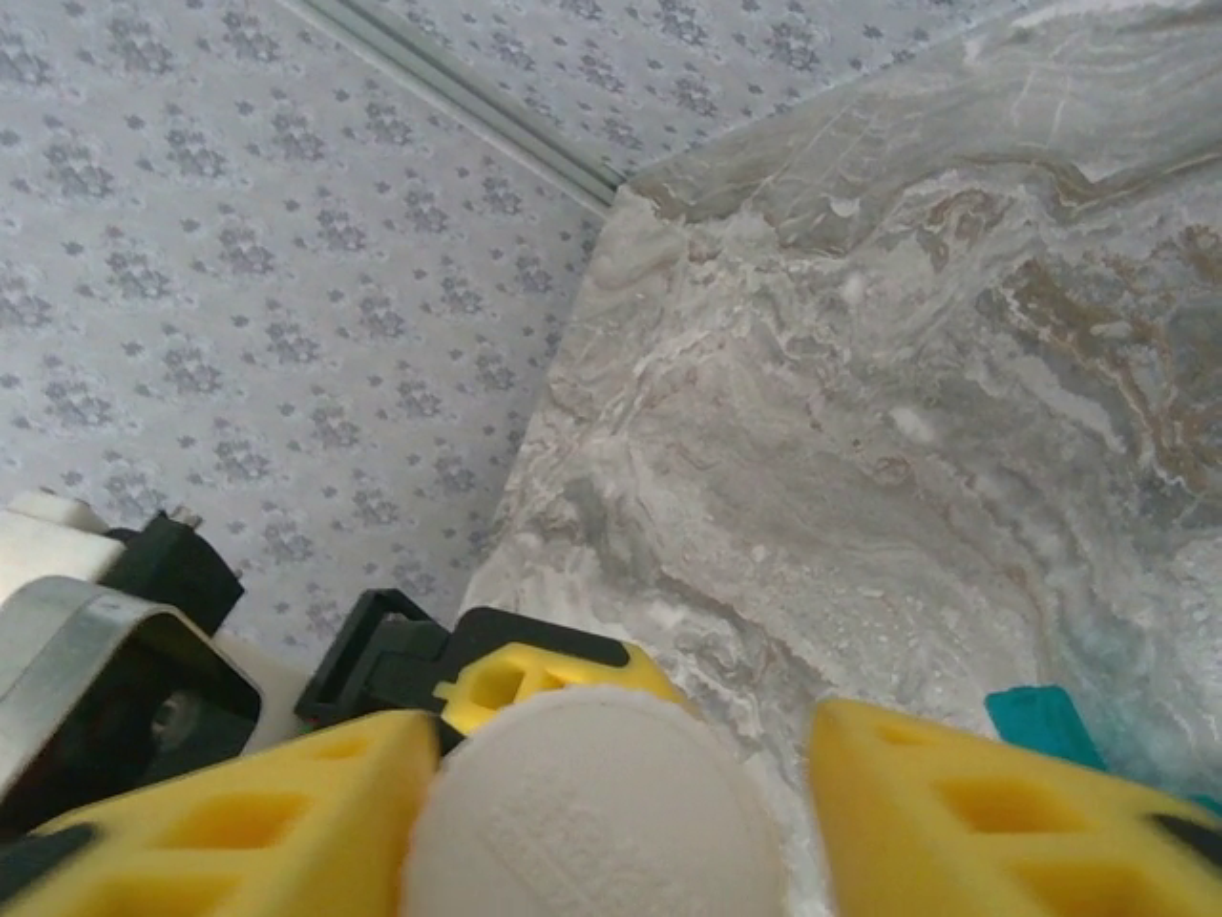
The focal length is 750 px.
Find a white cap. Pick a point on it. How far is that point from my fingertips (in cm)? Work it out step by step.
Where the fingertips would meet: at (622, 741), depth ≈ 9.3 cm
White cap: at (596, 803), depth ≈ 8.1 cm
Ahead = object depth - fingertip depth = 8.1 - 9.3 = -1.2 cm
Right of the fingertips ≈ -0.3 cm
Down from the fingertips ≈ 0.2 cm
Total distance = sqrt(ahead^2 + right^2 + down^2) = sqrt((-1.2)^2 + (-0.3)^2 + 0.2^2) = 1.3 cm
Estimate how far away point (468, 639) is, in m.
0.163
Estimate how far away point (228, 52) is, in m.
0.637
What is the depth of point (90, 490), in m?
0.607
